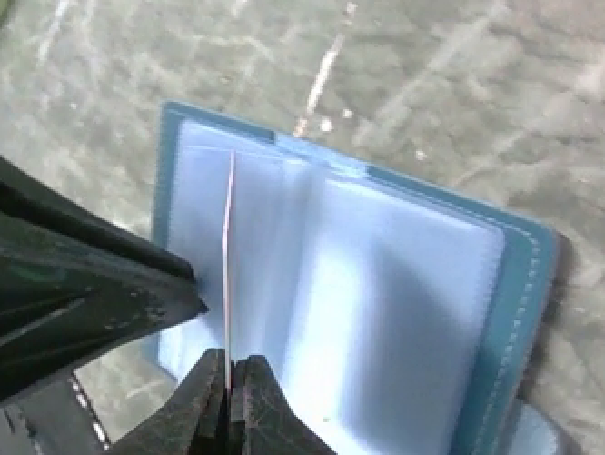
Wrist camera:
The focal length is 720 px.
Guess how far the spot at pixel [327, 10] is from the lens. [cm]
21.0
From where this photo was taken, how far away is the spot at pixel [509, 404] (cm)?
16.5
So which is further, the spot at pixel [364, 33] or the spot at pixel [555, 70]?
spot at pixel [364, 33]
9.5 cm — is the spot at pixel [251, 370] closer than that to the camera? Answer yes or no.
No
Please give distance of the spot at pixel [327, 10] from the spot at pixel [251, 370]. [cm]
12.3
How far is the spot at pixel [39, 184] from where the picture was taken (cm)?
21.8
